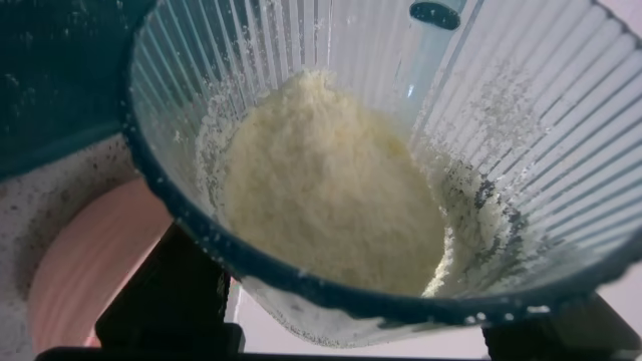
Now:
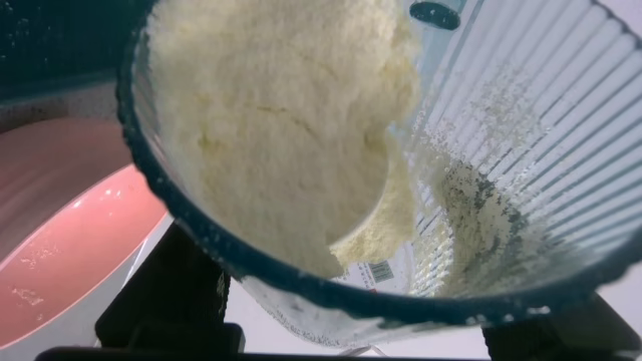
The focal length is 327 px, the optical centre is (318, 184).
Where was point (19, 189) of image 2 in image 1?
[99, 254]
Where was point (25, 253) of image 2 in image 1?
hidden
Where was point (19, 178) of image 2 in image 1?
[98, 245]
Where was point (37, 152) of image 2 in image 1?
[110, 218]
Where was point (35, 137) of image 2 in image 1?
[108, 205]
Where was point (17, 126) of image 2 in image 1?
[95, 198]
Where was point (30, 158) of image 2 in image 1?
[105, 225]
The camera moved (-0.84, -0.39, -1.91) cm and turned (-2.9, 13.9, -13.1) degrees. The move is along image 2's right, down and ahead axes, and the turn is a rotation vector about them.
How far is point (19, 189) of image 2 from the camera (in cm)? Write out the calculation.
Match in image 1: (99, 254)
Lens distortion: small
With the camera's turn undone = (99, 254) rotated by (2.9, -13.9, 13.1) degrees = (-51, 178)
Shift in x = -51 - 19 = -70 px
Pixels from centre = -51 - 318 = -369 px
Depth = (focal length * move right - pixels from centre * move ahead) / shift = (327 * (-0.84) - (-369) * (-1.91)) / (-70) = (-274.68 - 704.79) / (-70) = -979.47 / (-70) = 14.0 cm
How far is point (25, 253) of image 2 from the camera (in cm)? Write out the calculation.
Match in image 1: hidden, so can't triangulate
Depth by eye: about 21.3 cm
